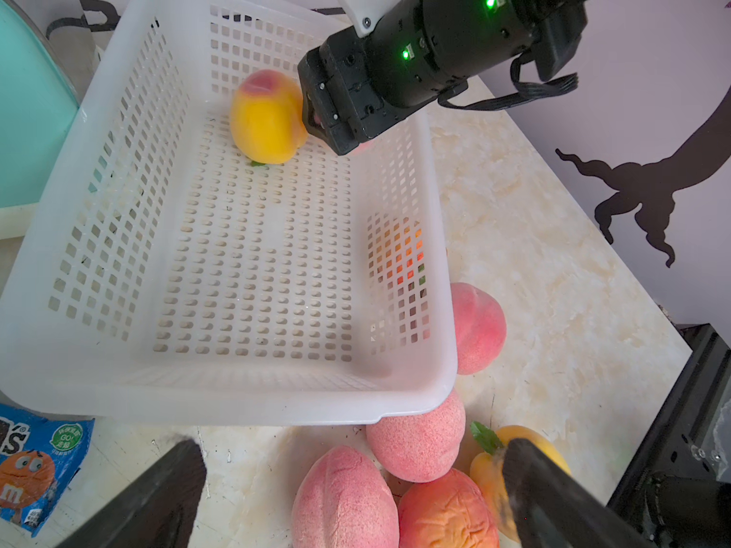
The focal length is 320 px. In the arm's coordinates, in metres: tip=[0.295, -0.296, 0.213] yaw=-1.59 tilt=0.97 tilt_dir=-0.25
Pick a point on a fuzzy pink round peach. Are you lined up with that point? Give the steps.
Fuzzy pink round peach: at (344, 512)
Going straight down, the gripper lands at: (275, 453)
Gap right in the picture ~ 0.040 m
Gap up in the picture ~ -0.031 m
Picture right, in the arm's axes = (cos(yaw), sin(yaw)) = (cos(-1.59), sin(-1.59)) = (-0.019, -1.000)
Picture up, in the arm's axes = (-sin(yaw), cos(yaw)) = (1.000, -0.019)
Move = gap right * picture right + gap up * picture up = 0.040 * (-0.019, -1.000) + (-0.031) * (1.000, -0.019) = (-0.032, -0.039) m
Target = tip + move = (0.295, -0.296) + (-0.032, -0.039) = (0.263, -0.335) m
Length of the move = sqrt((-0.032)**2 + (-0.039)**2) = 0.050 m
Lined up (within 0.02 m)? 0.050 >= 0.02, so no
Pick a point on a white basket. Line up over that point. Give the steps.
White basket: at (218, 290)
Going straight down, the gripper lands at: (275, 453)
Gap right in the picture ~ -0.062 m
Gap up in the picture ~ 0.122 m
Picture right, in the arm's axes = (cos(yaw), sin(yaw)) = (cos(-1.59), sin(-1.59)) = (-0.019, -1.000)
Picture up, in the arm's axes = (-sin(yaw), cos(yaw)) = (1.000, -0.019)
Move = gap right * picture right + gap up * picture up = -0.062 * (-0.019, -1.000) + 0.122 * (1.000, -0.019) = (0.123, 0.060) m
Target = tip + move = (0.295, -0.296) + (0.123, 0.060) = (0.418, -0.236) m
Length of the move = sqrt(0.123**2 + 0.060**2) = 0.137 m
Lined up to begin with (within 0.02 m)? 0.137 >= 0.02, so no
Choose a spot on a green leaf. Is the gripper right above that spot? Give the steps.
Green leaf: at (483, 433)
Going straight down, the gripper lands at: (275, 453)
Gap right in the picture ~ 0.188 m
Gap up in the picture ~ 0.014 m
Picture right, in the arm's axes = (cos(yaw), sin(yaw)) = (cos(-1.59), sin(-1.59)) = (-0.019, -1.000)
Picture up, in the arm's axes = (-sin(yaw), cos(yaw)) = (1.000, -0.019)
Move = gap right * picture right + gap up * picture up = 0.188 * (-0.019, -1.000) + 0.014 * (1.000, -0.019) = (0.010, -0.188) m
Target = tip + move = (0.295, -0.296) + (0.010, -0.188) = (0.305, -0.484) m
Length of the move = sqrt(0.010**2 + (-0.188)**2) = 0.188 m
Lined up (within 0.02 m)? 0.188 >= 0.02, so no
